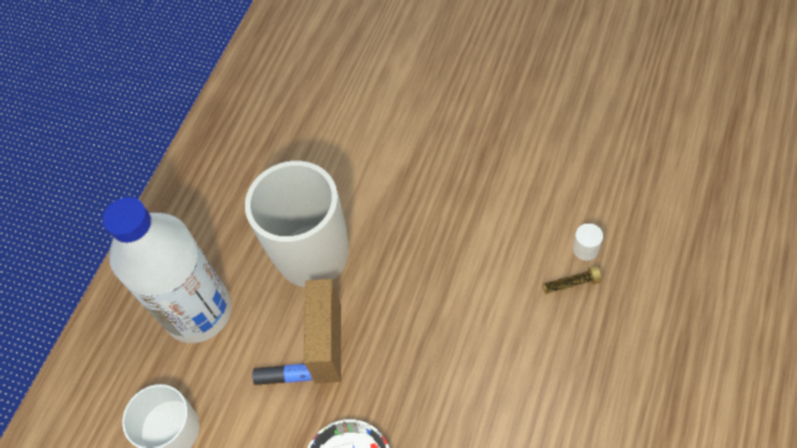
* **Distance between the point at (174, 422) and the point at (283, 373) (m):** 0.096
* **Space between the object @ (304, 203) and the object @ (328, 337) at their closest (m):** 0.014
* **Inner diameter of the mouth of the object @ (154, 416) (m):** 0.049
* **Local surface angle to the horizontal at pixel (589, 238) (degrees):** 0
